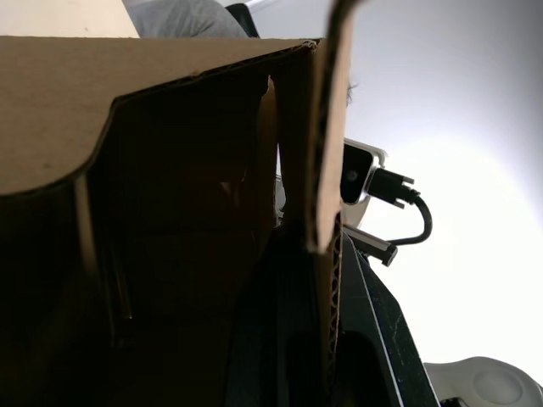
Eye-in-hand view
* **camera-to-point [371, 175] distance:** 22.0 cm
* **farthest of point [347, 303] and point [349, 179]:** Point [349, 179]
* **point [114, 291] camera depth:** 13.9 cm
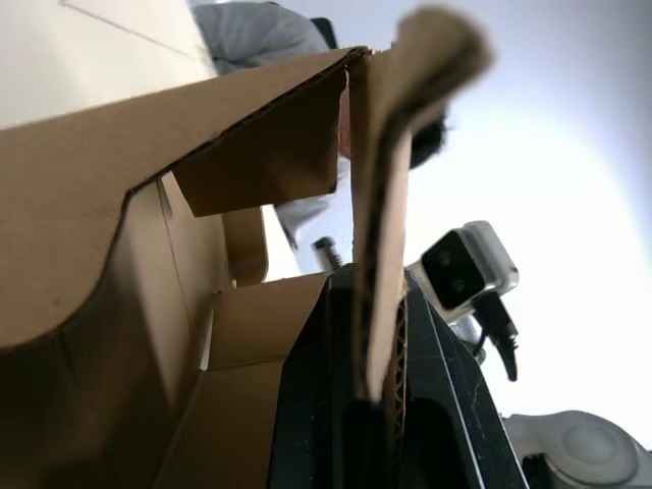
* **camera-to-point [523, 465] distance:** 29.4 cm
* **point [429, 328] camera depth:** 7.1 cm
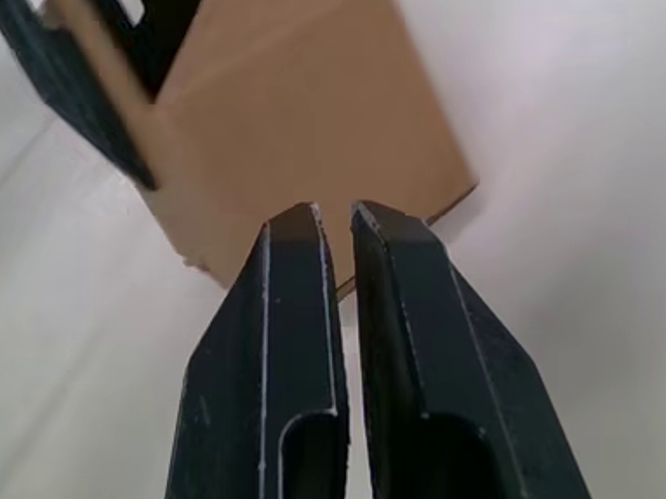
* **camera-to-point [312, 80] distance:** 16.0 cm
* **point [272, 233] camera depth:** 8.1 cm
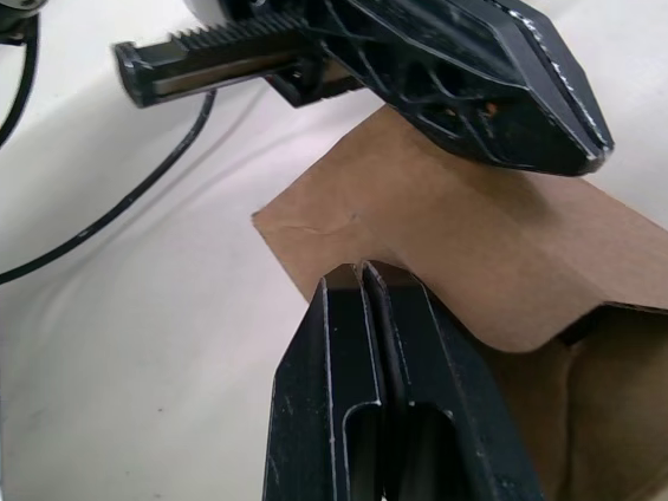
* **camera-to-point [177, 409] distance:** 16.4 cm
* **point [13, 475] camera depth:** 17.4 cm
